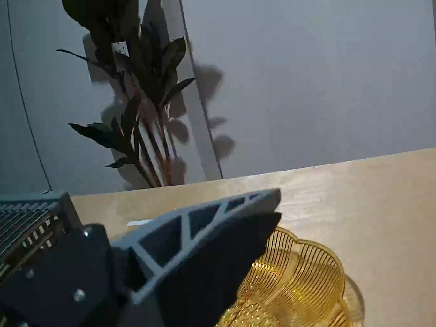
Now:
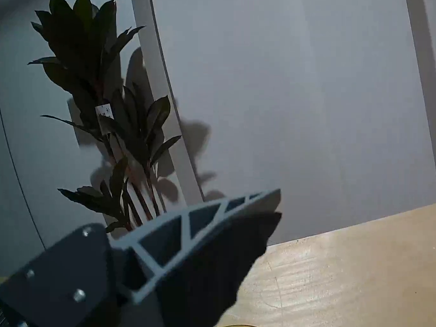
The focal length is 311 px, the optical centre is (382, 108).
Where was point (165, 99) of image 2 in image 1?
[181, 40]
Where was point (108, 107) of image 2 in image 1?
[124, 44]
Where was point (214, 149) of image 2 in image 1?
[226, 95]
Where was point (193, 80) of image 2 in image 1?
[209, 25]
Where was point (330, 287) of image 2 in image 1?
[345, 205]
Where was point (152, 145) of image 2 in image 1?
[166, 85]
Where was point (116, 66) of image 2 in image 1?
[133, 4]
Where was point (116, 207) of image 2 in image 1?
[127, 144]
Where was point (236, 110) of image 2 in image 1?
[250, 58]
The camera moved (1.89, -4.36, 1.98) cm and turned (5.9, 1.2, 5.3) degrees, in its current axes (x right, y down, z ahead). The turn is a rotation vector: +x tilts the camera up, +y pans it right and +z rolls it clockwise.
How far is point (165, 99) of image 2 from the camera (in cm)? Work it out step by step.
Match in image 1: (181, 40)
Lens distortion: too large to triangulate
Depth by eye: about 130.2 cm
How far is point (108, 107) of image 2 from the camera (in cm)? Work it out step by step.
Match in image 1: (124, 44)
Lens distortion: too large to triangulate
Depth by eye: about 121.0 cm
